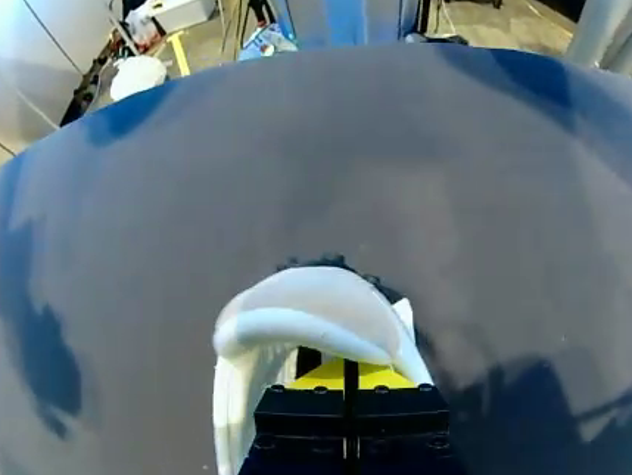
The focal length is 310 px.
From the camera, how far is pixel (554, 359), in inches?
5.9
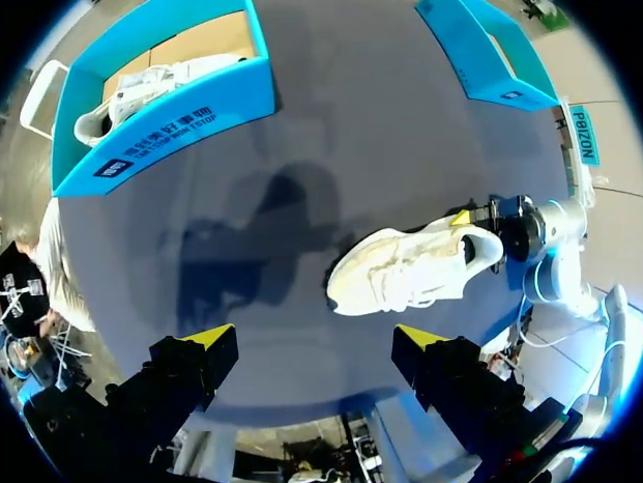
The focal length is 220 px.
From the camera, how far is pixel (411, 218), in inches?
13.6
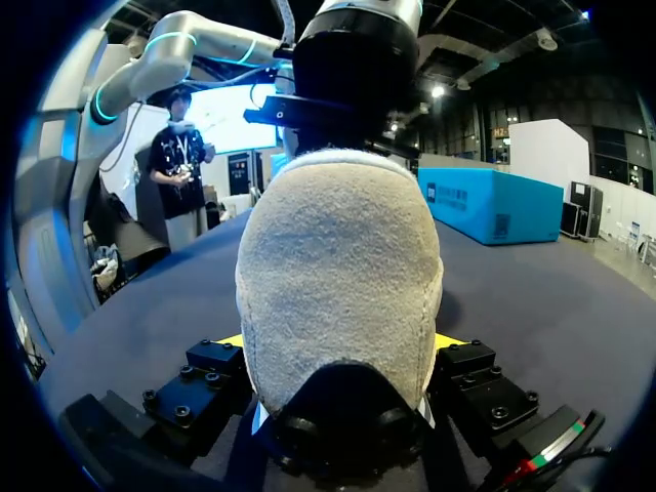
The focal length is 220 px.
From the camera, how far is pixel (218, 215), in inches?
133.4
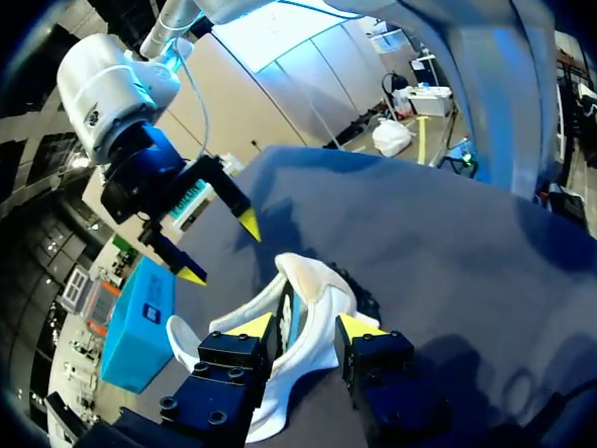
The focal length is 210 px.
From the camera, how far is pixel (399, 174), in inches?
13.0
